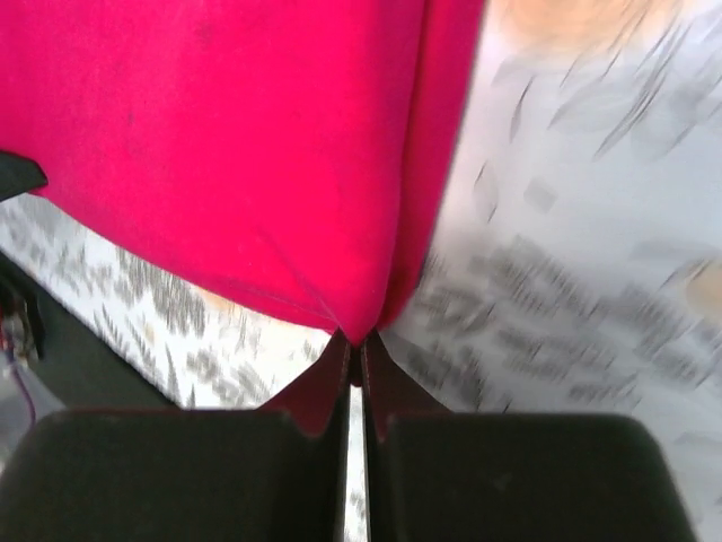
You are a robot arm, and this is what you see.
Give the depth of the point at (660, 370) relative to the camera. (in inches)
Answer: 4.1 in
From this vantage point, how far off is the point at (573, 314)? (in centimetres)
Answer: 11.1 cm
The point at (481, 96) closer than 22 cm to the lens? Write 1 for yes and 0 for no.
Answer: 1
